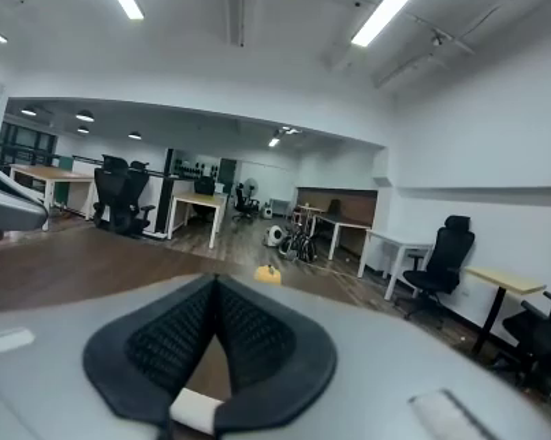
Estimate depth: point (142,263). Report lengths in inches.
That's 26.6 in.
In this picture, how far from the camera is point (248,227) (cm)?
Roughly 546.0 cm from the viewpoint.
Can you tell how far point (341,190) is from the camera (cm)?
It's roughly 509.9 cm from the lens.
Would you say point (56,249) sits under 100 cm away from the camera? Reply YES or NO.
YES
